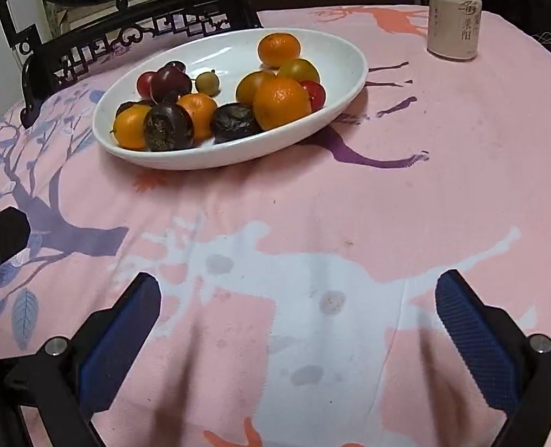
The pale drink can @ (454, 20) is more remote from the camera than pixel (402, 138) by 4.7 centimeters.
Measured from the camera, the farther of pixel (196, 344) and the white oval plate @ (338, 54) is the white oval plate @ (338, 54).
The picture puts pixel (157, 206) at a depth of 21.9 centimeters.
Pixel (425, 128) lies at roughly 23.1 centimeters from the camera.
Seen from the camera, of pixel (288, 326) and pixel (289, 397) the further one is pixel (288, 326).
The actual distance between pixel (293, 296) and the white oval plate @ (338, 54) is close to 24.6 centimeters.
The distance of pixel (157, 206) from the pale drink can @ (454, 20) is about 35.0 centimeters.
